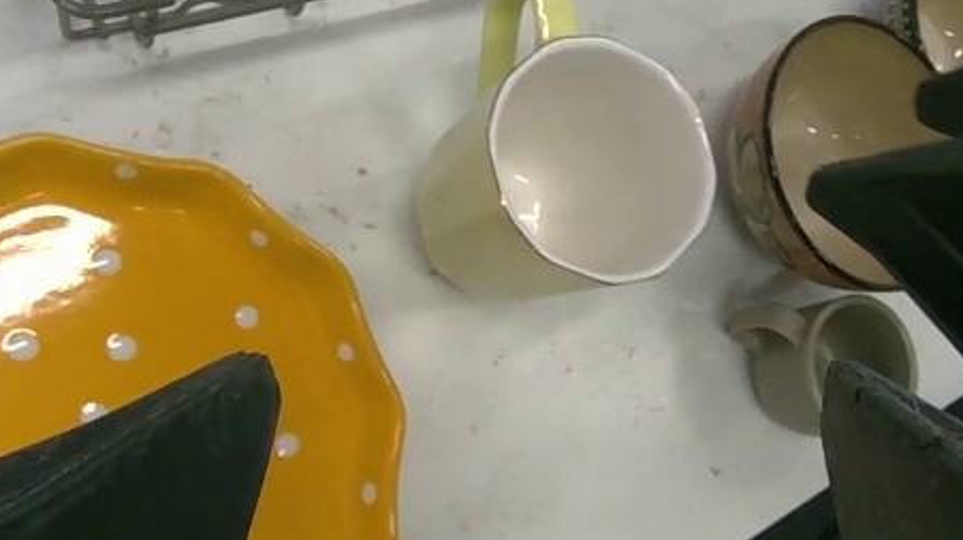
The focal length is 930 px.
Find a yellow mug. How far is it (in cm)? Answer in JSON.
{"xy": [566, 178], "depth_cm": 33.0}
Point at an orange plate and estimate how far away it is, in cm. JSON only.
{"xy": [1, 284], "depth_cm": 26.9}
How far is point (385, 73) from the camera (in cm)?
38.9
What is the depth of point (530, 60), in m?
0.29
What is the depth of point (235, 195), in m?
0.29
